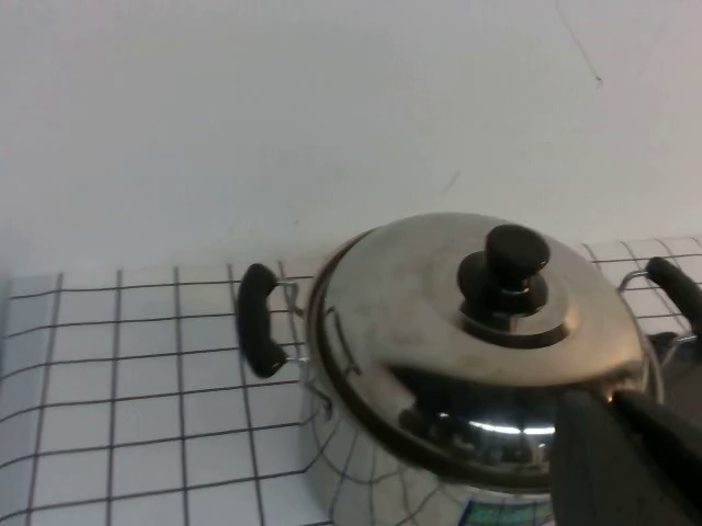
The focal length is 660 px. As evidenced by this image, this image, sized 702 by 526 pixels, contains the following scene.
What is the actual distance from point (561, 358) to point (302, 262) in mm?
344

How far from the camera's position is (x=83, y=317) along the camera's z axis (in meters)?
0.565

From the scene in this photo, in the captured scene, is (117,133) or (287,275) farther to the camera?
(287,275)

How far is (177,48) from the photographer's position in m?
0.488

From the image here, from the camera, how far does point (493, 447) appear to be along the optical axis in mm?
332

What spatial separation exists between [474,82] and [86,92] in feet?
1.019

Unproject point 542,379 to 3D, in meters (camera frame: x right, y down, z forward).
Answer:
(0.101, 0.056, 0.343)

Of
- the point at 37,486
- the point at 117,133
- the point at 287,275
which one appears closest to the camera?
the point at 37,486

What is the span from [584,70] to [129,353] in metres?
0.454

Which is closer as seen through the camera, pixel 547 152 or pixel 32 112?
pixel 32 112

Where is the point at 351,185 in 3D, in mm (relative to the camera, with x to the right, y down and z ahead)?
(4, -80, 613)

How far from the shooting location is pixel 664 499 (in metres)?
0.076

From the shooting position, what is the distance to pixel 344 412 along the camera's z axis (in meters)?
0.371

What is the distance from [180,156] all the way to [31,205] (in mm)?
130

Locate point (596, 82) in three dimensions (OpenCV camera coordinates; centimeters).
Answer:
(22.1, -16.8, 59.3)

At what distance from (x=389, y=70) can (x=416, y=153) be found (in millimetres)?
91

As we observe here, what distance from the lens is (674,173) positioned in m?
0.698

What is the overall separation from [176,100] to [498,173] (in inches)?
12.17

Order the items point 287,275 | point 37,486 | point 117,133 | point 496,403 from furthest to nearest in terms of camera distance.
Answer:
point 287,275
point 117,133
point 37,486
point 496,403

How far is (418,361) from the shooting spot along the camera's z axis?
355 mm

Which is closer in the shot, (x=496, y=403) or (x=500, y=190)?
(x=496, y=403)

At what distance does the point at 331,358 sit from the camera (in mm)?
386

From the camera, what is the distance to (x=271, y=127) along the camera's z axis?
0.551 meters
